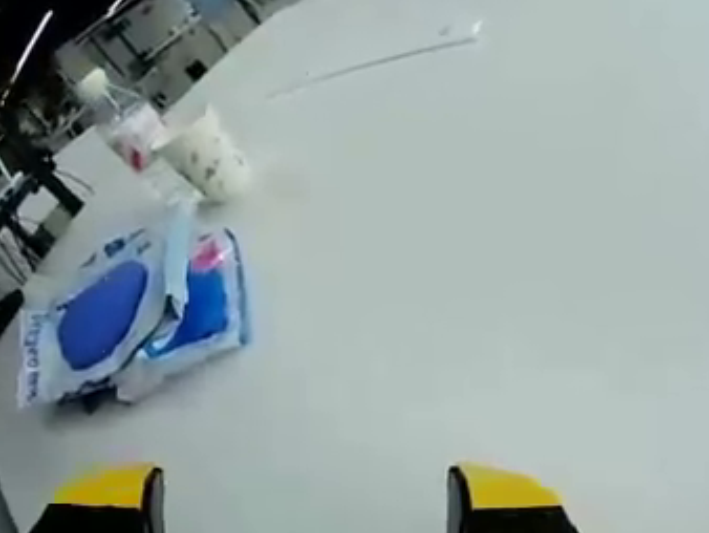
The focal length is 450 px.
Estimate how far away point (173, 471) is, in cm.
22.9
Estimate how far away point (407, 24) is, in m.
0.475
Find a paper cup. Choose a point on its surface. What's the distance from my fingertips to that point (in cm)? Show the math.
Where the fingertips would meet: at (331, 454), depth ~ 12.8 cm
Paper cup: at (200, 150), depth ~ 37.3 cm
Forward = object depth - fingertip depth = 37.3 - 12.8 = 24.5 cm
Right of the fingertips ~ -9.4 cm
Down from the fingertips ~ -16.3 cm
Total distance = sqrt(forward**2 + right**2 + down**2) = sqrt(24.5**2 + (-9.4)**2 + (-16.3)**2) = 30.9 cm
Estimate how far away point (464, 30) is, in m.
0.376
